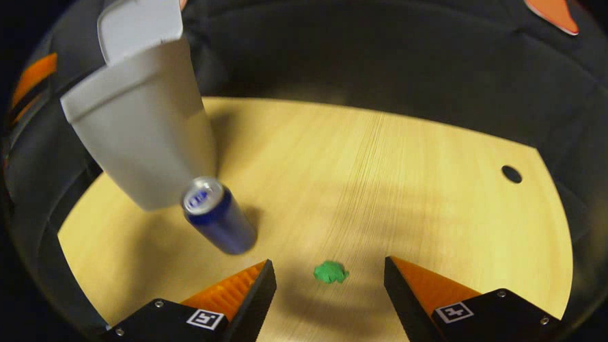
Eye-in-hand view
Need the farther of the surface at 258,169 and the surface at 339,81 from the camera.
Answer: The surface at 339,81
I need to know which is nearer the camera, the surface at 173,212 or the surface at 301,103.
Answer: The surface at 173,212
Estimate the depth separation of the surface at 314,126 relative to the surface at 497,250. Use cm.
Answer: 24.8 cm
